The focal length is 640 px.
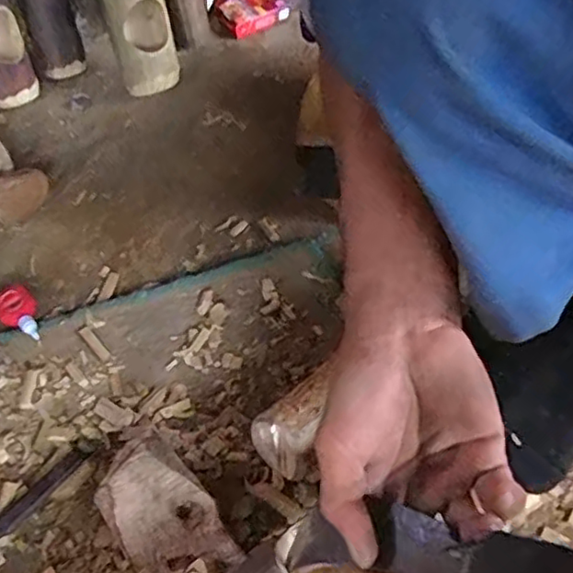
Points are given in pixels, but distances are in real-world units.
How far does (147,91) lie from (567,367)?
59.4 cm

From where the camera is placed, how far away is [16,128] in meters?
0.809

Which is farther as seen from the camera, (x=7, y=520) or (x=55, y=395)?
(x=55, y=395)

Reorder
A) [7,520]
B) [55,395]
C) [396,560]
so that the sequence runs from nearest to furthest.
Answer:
1. [396,560]
2. [7,520]
3. [55,395]

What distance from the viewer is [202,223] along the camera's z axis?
718mm

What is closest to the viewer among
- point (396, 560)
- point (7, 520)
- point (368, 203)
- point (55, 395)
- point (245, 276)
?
point (396, 560)

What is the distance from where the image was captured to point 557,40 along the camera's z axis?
0.691 ft

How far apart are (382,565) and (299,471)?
16.9 centimetres

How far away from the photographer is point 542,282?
1.124ft

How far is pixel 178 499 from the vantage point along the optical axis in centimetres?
45.7

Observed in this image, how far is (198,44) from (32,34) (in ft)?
0.709

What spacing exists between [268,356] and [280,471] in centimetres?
13.1

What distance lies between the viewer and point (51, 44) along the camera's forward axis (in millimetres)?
834

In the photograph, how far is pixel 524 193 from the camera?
0.945 ft

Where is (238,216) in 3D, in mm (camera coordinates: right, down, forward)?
(-56, -75, 725)

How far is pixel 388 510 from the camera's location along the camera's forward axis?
348mm

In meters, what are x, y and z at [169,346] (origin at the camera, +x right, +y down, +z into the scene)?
(-0.112, 0.058, 0.602)

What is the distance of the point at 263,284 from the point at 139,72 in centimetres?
33.6

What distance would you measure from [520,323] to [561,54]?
6.64 inches

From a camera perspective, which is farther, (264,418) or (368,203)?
(264,418)

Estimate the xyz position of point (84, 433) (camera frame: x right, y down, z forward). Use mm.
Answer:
(-178, 129, 538)

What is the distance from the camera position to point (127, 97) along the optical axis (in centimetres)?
85.2

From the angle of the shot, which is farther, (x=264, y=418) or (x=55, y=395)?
(x=55, y=395)
